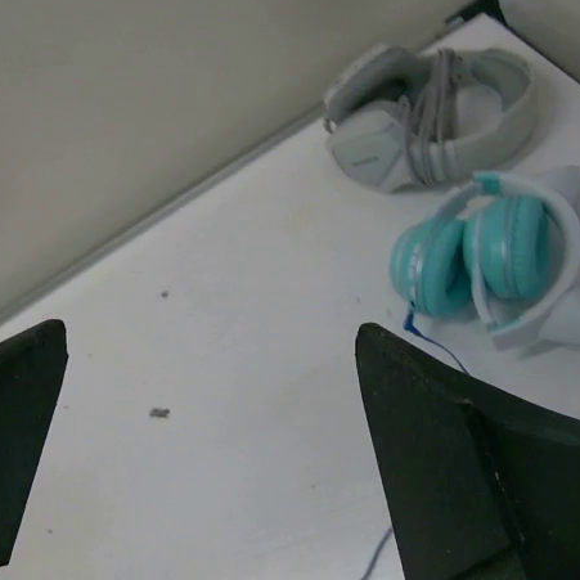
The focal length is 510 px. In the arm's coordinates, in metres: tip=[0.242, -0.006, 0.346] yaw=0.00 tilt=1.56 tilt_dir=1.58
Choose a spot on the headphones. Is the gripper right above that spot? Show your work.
Headphones: at (485, 253)
Spot straight below the gripper: (480, 533)
Gap right in the image ≈ 0.073 m
Gap up in the image ≈ 0.176 m
Image right, in the arm's axes = (cos(yaw), sin(yaw)) = (cos(0.00), sin(0.00)) = (1.000, 0.000)
Image up, in the arm's axes = (-sin(yaw), cos(yaw)) = (0.000, 1.000)
Move = gap right × image right + gap up × image up = 0.073 × (1.000, 0.000) + 0.176 × (0.000, 1.000) = (0.073, 0.176) m
New position = tip + move = (0.242, -0.006) + (0.073, 0.176) = (0.315, 0.170) m
Distance to move = √(0.073² + 0.176²) = 0.191 m
Lined up (within 0.02 m)? 0.191 ≥ 0.02, so no
